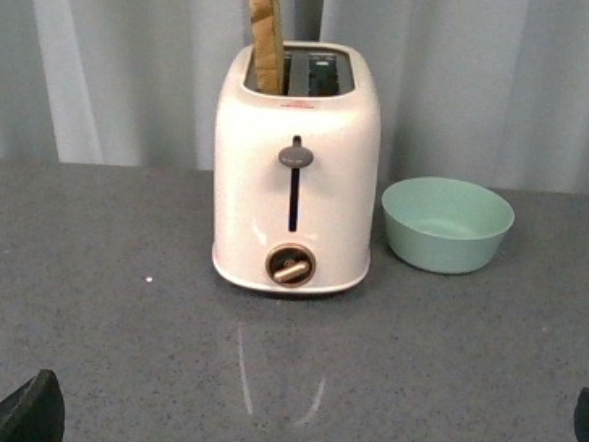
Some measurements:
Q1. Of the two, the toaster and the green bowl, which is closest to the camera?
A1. The toaster.

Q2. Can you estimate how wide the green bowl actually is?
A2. 11.4 centimeters.

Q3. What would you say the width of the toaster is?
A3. 12.3 centimeters.

